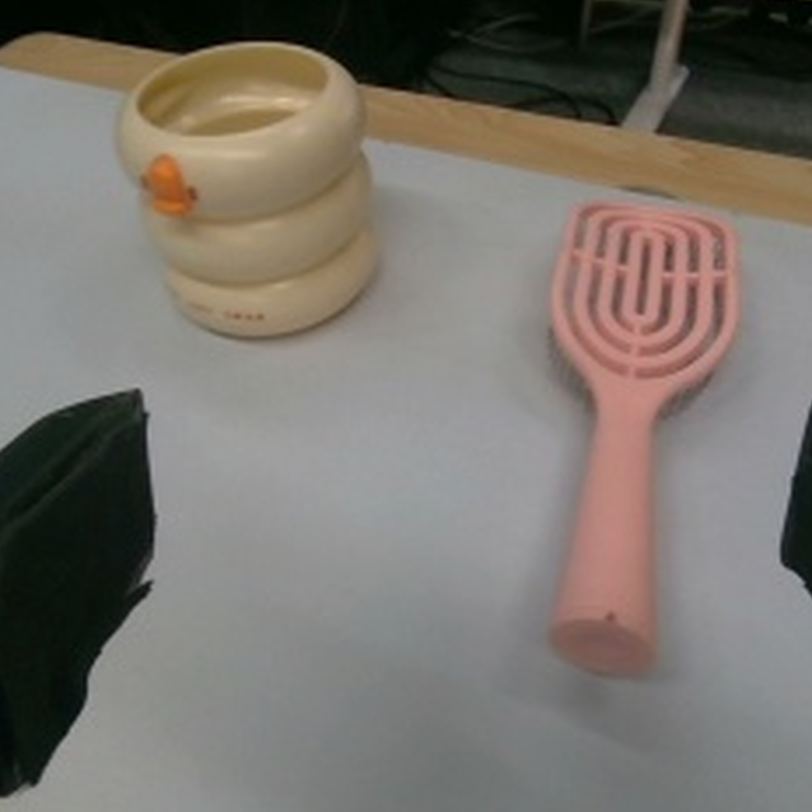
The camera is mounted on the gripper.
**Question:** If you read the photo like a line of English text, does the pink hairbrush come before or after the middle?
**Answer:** After.

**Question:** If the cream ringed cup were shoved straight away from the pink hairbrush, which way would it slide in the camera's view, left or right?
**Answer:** Left.

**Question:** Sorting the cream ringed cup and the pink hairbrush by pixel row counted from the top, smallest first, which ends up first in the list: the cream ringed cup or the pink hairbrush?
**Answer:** The cream ringed cup.

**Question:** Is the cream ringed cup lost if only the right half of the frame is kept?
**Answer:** Yes.

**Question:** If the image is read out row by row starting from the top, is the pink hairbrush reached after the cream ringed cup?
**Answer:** Yes.

